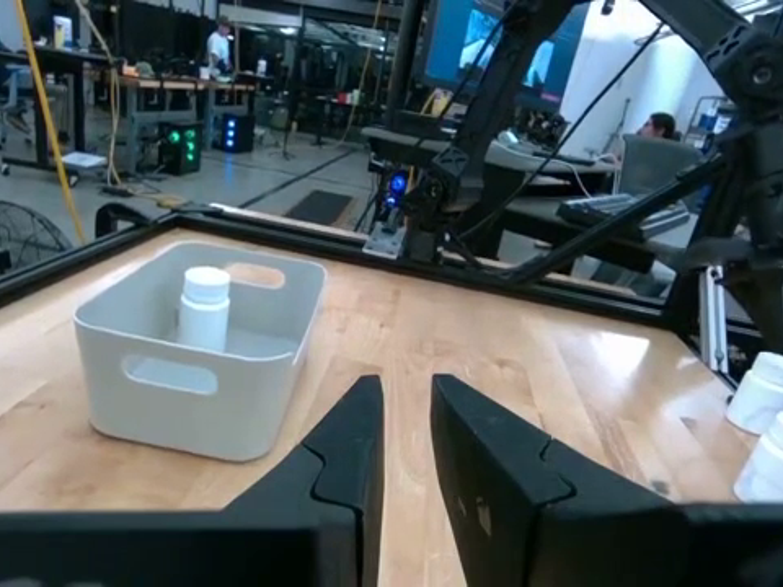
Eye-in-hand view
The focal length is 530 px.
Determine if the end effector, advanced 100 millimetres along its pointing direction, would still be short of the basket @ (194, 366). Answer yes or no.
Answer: yes
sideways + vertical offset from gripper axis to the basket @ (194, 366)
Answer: left by 105 millimetres and down by 89 millimetres
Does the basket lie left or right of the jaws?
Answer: left
